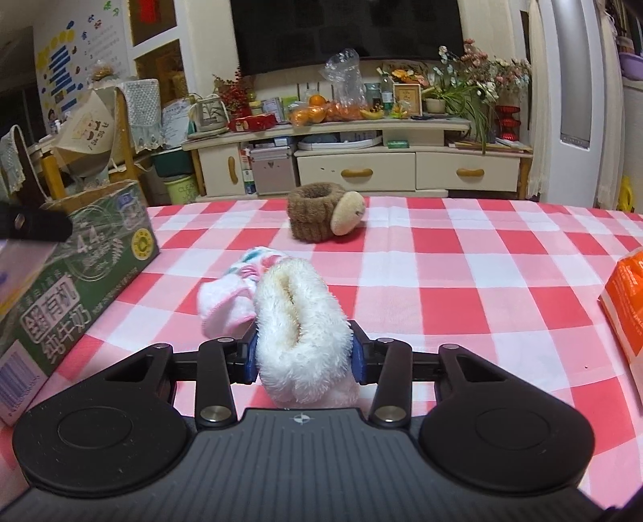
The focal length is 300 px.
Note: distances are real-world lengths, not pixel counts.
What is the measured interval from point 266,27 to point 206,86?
0.47 meters

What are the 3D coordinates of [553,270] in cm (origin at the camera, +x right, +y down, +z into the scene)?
(23.6, 1.5, 21.2)

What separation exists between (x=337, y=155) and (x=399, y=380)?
120.9cm

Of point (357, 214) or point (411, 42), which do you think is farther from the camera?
point (411, 42)

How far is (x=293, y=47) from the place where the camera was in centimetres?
117.4

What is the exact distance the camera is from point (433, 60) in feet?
3.50

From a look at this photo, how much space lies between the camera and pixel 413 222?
1.066ft

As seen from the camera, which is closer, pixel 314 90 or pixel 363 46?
pixel 363 46

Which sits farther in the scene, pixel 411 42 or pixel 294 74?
pixel 294 74

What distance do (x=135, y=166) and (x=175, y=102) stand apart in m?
0.44

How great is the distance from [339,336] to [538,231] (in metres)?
0.32

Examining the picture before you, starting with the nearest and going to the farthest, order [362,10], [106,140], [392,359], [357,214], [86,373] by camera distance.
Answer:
[392,359] → [86,373] → [357,214] → [362,10] → [106,140]

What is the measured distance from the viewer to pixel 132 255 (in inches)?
11.22

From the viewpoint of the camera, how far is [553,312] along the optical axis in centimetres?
17.3

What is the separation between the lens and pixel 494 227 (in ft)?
0.96

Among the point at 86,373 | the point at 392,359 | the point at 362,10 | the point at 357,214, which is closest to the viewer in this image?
the point at 392,359

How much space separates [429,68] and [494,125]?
1.315 ft

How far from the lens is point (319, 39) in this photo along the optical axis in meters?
1.13

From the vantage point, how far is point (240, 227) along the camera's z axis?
1.210 ft

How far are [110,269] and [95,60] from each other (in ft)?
7.23

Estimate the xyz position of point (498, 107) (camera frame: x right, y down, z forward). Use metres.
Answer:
(0.887, -0.681, 1.045)

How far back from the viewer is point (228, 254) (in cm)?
31.2

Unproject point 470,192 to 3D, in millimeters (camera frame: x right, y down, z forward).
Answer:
(745, -278, 1191)
